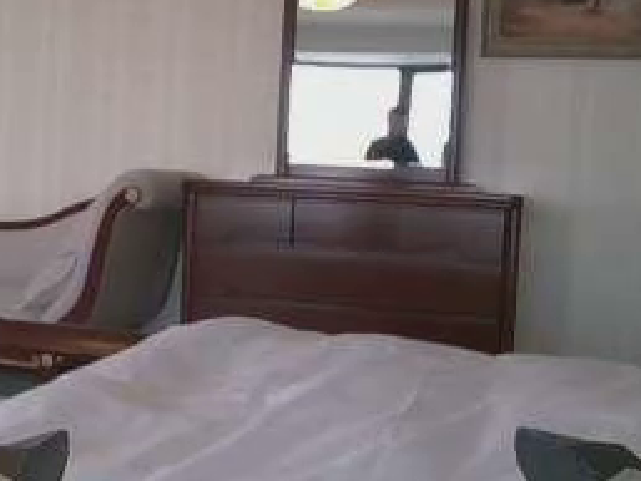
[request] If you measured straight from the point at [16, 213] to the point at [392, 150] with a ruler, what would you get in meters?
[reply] around 1.60m
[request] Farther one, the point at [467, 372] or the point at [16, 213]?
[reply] the point at [16, 213]
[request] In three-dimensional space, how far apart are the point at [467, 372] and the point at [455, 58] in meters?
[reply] around 2.32m
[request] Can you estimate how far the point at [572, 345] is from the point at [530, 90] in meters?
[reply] around 0.94m
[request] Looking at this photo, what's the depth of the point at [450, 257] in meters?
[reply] around 3.27m
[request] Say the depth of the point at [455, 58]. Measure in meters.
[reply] around 3.67m
